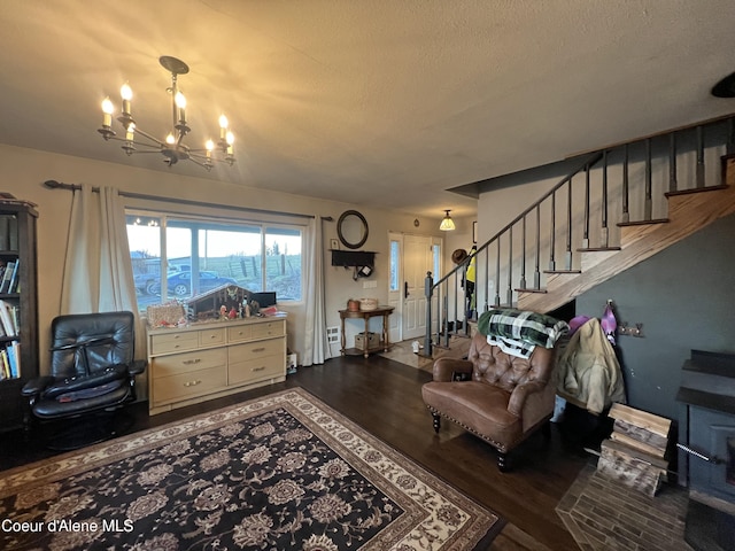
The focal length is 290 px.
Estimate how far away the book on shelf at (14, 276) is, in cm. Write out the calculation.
Endpoints: (18, 259), (10, 293)
Actual span ≈ 30.5 cm
Apparent span = sqrt((18 - 10)^2 + (293 - 259)^2) = 35 px
Depth = focal length * actual span / apparent span = 290 * 30.5 / 35 = 252.7 cm
